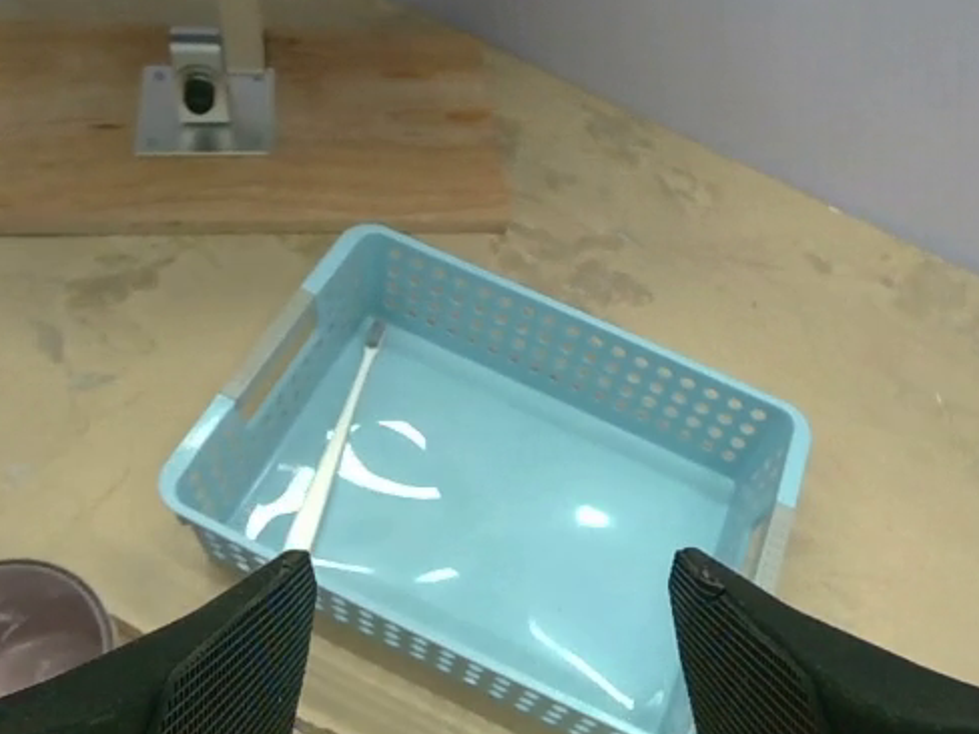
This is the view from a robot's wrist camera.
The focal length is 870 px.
to reach the blue basket located at <558, 456> do the jaws go right? Format: JSON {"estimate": true}
Looking at this frame, should the TCP go left to align with the white toothbrush? Format: JSON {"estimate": true}
Along the line the hand is pointing, how far ahead of the fingertips does the white toothbrush lie, in millimeters? Format: JSON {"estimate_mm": 217}
how far do the fingers have to go forward to get to the blue basket located at <558, 456>
Use millimeters. Format: JSON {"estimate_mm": 277}
